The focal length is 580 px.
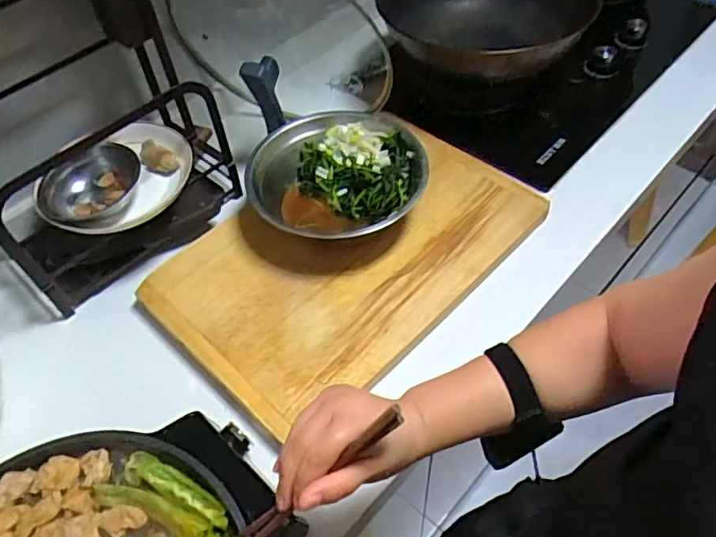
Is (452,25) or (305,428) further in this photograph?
(452,25)

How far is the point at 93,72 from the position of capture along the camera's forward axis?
0.800 metres

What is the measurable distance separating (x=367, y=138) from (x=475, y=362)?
0.407m

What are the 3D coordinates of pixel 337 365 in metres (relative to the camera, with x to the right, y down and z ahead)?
(-0.023, 0.109, 0.654)

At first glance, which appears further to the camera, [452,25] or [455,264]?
[452,25]

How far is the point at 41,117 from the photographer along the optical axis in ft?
2.765

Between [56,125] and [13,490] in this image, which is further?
[56,125]

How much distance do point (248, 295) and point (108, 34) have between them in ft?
1.218

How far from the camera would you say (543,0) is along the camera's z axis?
103.8 centimetres

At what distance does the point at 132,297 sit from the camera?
766 mm

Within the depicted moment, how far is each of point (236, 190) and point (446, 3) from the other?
1.562ft

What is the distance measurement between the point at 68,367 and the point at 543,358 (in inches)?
21.71

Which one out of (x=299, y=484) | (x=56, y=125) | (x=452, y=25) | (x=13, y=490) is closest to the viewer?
(x=299, y=484)

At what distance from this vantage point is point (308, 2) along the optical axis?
869mm

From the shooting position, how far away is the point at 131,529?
53.7cm

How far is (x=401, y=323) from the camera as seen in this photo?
69.3 centimetres

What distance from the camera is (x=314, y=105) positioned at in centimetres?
100.3

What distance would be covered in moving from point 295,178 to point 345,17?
0.312 metres

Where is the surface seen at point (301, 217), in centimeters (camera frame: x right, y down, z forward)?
(-7.6, -6.8, 77.8)

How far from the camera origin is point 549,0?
1047 millimetres

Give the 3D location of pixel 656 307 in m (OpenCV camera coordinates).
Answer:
(0.207, 0.027, 0.405)

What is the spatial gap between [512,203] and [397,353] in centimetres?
28.8

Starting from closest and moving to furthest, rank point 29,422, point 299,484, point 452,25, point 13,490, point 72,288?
point 299,484 < point 13,490 < point 29,422 < point 72,288 < point 452,25
